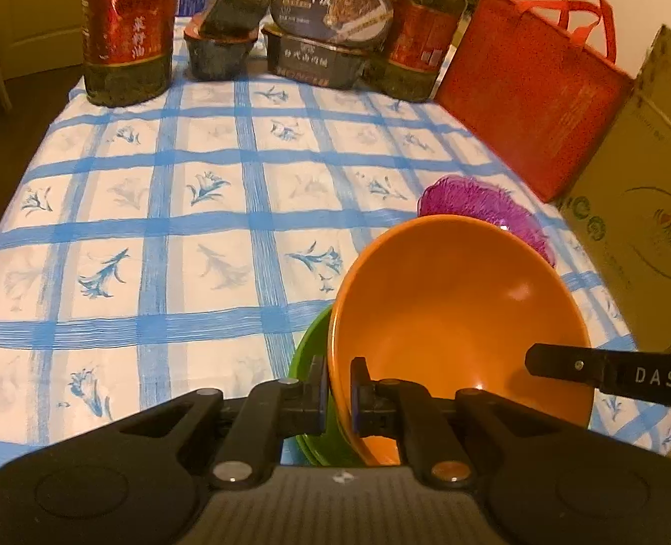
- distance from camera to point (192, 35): 0.493 metres
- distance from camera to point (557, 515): 0.042 metres
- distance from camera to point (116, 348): 0.276 metres
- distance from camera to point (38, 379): 0.235 metres
